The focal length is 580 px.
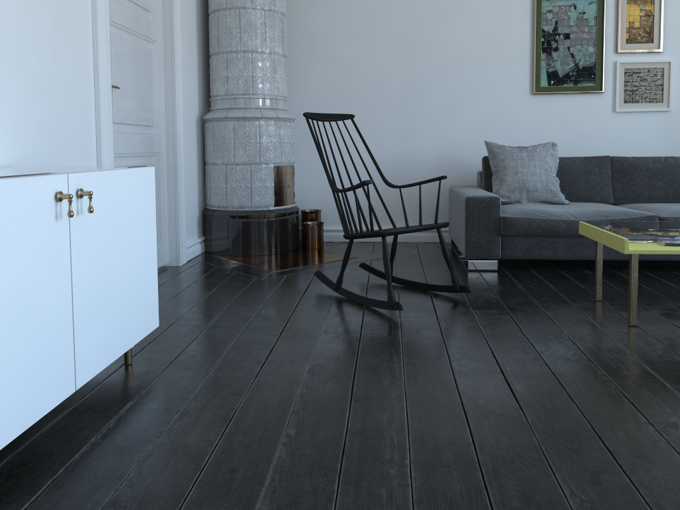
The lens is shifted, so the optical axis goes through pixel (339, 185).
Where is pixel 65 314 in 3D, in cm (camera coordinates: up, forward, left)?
(-35, 159, 75)

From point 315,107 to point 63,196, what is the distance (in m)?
3.47

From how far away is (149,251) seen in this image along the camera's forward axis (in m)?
2.15

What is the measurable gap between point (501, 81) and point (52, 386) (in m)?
4.08

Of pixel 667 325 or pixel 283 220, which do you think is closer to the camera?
pixel 667 325

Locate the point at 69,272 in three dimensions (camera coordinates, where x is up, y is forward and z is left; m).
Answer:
(-0.24, 1.61, 0.75)

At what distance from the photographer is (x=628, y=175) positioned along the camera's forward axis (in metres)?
4.34

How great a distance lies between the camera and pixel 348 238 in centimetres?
306

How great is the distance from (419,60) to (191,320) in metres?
2.99

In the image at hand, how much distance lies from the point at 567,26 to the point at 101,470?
4.51m

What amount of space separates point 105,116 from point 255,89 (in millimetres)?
1556

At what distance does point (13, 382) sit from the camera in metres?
1.37

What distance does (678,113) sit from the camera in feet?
15.3

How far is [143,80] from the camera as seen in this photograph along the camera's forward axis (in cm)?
358

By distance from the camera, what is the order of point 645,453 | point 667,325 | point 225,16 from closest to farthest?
point 645,453, point 667,325, point 225,16

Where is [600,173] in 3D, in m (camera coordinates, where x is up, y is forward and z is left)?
(0.09, 4.36, -1.94)

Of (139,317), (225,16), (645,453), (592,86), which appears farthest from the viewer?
(592,86)

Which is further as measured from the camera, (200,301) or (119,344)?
(200,301)

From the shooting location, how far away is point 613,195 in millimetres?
4347

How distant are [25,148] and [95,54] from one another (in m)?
0.73

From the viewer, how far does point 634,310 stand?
8.44ft

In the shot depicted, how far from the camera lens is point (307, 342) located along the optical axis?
2395 millimetres

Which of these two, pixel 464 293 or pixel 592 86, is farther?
pixel 592 86
